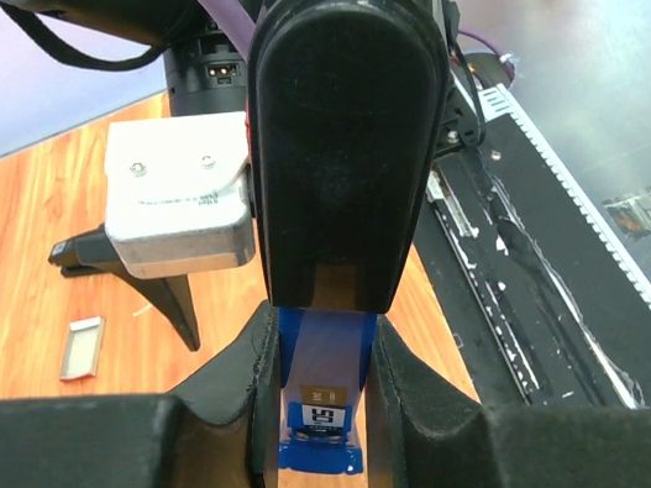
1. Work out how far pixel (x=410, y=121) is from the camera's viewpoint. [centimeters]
The depth is 6.6 centimeters.
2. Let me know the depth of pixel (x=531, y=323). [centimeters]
39.9 centimeters from the camera.
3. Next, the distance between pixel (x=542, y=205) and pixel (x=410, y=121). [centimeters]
About 43.3 centimeters.
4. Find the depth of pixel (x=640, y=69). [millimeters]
Estimated at 512 millimeters.
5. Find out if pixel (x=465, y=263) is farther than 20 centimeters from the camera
Yes
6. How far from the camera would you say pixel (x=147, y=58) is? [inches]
Estimated at 8.7 inches.
